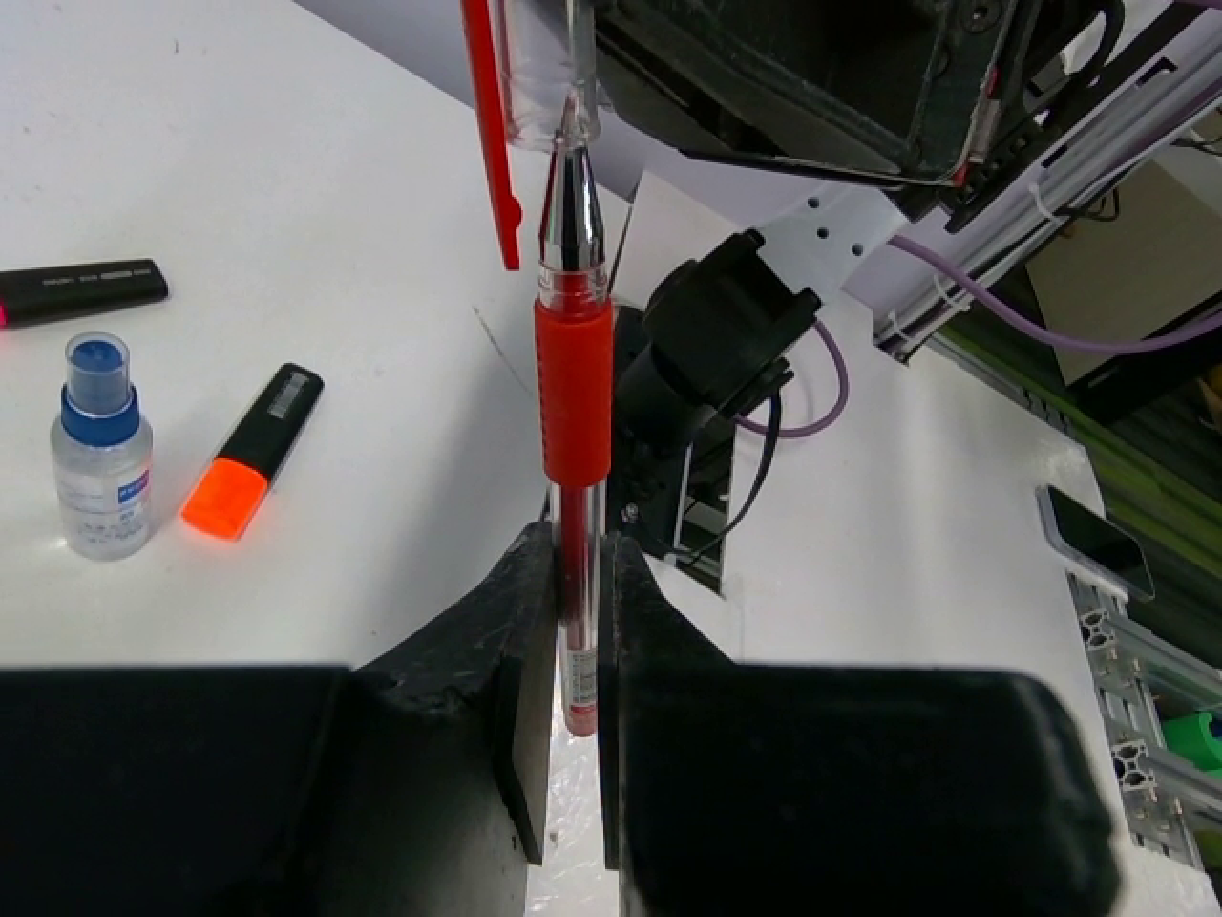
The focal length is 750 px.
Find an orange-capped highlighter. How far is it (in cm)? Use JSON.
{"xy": [252, 453], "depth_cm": 36.1}
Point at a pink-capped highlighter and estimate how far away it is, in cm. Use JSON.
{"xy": [77, 291], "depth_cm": 36.1}
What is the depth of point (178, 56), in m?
0.492
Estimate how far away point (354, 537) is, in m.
0.381
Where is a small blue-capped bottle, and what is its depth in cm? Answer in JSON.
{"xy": [98, 446], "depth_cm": 25.6}
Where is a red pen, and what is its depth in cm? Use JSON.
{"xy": [575, 402], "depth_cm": 10.2}
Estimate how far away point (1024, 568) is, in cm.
67.2
